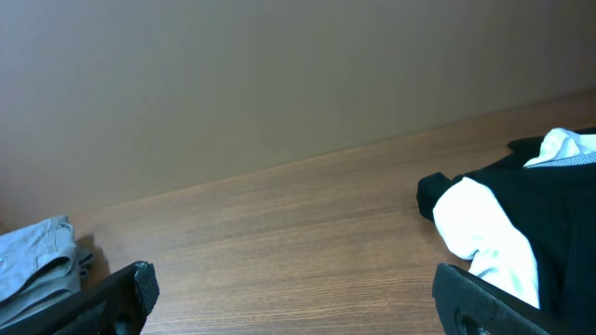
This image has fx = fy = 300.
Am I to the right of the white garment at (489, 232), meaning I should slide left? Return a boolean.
False

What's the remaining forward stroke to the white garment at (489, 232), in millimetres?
162 millimetres.

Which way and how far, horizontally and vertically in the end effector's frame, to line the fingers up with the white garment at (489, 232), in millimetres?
182 millimetres to the right and 103 millimetres down.

